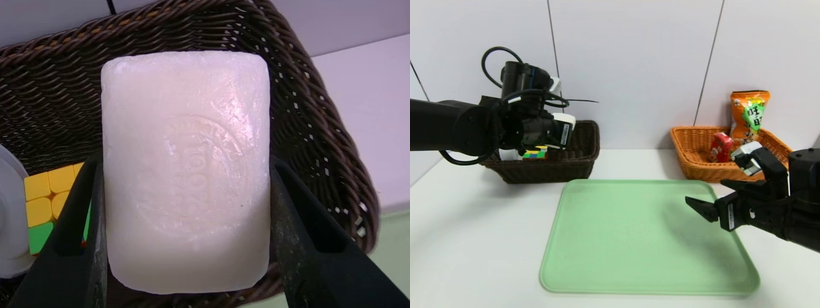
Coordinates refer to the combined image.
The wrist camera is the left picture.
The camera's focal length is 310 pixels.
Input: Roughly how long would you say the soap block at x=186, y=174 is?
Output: 8.8 cm
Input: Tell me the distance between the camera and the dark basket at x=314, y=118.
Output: 18.0 cm
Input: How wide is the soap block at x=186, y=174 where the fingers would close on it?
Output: 6.1 cm
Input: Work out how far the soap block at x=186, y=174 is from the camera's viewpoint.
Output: 10.8 cm
